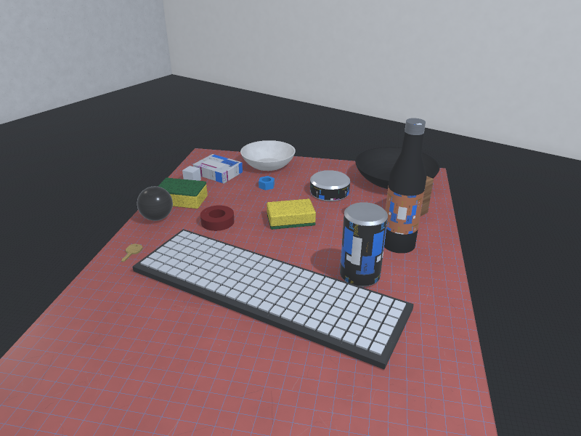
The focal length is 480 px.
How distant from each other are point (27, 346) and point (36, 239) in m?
1.905

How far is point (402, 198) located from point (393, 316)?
0.205 metres

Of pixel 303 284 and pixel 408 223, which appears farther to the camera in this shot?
pixel 408 223

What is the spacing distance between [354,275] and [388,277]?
2.76 inches

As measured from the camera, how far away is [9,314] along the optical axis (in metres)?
1.888

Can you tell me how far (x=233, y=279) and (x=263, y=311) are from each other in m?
0.087

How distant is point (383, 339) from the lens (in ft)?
2.107

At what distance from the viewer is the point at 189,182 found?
99.7 cm

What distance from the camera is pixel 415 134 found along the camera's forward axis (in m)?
0.743

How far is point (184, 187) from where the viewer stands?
980 millimetres

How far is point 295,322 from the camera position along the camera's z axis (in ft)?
2.205

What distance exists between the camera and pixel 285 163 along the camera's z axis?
3.625ft

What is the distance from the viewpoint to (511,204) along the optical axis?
2.641 meters

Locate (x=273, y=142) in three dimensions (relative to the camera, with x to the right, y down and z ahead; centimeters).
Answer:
(-4.2, -18.6, 118.3)

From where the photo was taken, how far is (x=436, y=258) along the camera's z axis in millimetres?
829

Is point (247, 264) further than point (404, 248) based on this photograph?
No

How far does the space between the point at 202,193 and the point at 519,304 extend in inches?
59.75

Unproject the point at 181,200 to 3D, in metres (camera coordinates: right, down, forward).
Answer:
(-0.220, -0.036, 0.968)

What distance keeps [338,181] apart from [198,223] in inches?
11.85

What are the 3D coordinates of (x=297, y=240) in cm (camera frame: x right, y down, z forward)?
(1.3, 4.1, 87.7)

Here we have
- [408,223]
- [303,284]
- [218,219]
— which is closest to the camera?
[303,284]

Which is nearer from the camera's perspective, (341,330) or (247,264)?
(341,330)

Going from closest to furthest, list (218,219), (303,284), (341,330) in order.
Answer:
(341,330) → (303,284) → (218,219)
